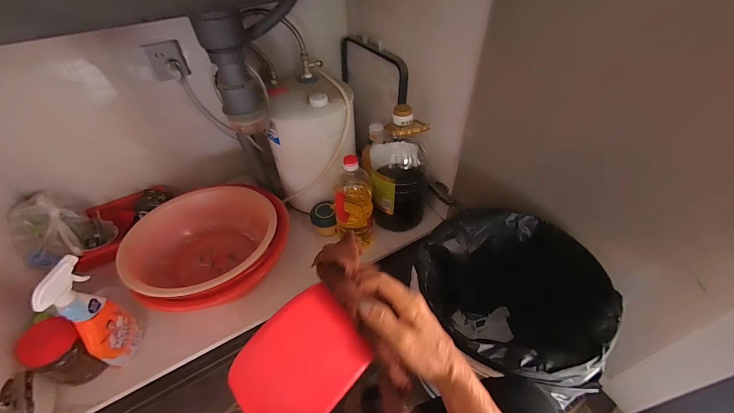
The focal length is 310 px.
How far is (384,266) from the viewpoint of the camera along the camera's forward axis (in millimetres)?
867

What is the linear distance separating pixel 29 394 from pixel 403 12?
3.534 feet

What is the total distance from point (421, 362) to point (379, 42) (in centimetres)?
79.5

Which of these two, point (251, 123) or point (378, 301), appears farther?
point (251, 123)

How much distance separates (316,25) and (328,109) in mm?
385

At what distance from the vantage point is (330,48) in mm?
1009

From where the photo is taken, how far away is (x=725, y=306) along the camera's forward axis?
41.5 cm

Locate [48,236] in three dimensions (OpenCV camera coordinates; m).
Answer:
(-0.762, 0.072, 0.751)

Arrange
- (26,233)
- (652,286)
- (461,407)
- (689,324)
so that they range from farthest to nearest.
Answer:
(26,233) → (652,286) → (689,324) → (461,407)

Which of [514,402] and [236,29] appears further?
[236,29]

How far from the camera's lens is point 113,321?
61.7cm

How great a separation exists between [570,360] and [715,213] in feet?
1.065

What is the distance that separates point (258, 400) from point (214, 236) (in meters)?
0.629

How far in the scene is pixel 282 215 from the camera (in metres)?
0.756

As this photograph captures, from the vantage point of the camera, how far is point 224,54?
56.3 centimetres

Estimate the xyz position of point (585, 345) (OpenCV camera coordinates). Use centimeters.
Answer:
(30.2, 19.3, 43.4)

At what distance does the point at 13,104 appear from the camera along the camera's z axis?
0.737 m

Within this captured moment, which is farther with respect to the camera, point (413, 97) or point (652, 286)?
point (413, 97)

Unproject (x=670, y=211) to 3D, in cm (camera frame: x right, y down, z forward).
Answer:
(53.2, 0.9, 55.1)

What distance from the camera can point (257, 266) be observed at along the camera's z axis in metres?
0.672

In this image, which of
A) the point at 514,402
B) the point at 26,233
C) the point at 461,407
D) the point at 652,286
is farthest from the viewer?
the point at 26,233

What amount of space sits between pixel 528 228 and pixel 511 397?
0.989ft

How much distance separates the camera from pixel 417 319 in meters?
0.301
